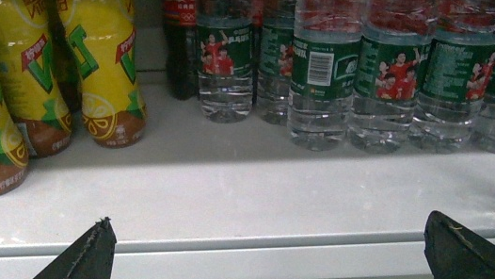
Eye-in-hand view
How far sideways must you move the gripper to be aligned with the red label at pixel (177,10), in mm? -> Best guess: 75 mm to the left.
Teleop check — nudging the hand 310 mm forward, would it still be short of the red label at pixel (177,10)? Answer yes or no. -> Yes.
